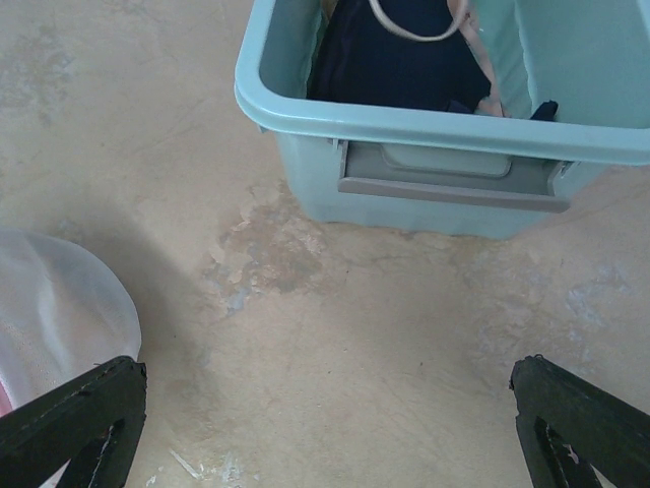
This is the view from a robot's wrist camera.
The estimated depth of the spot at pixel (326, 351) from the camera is 28 cm.
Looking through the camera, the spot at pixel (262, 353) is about 27 cm away.
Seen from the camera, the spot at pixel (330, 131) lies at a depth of 18 cm.
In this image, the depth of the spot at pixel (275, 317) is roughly 29 cm.
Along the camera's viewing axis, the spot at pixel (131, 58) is 40 cm out.
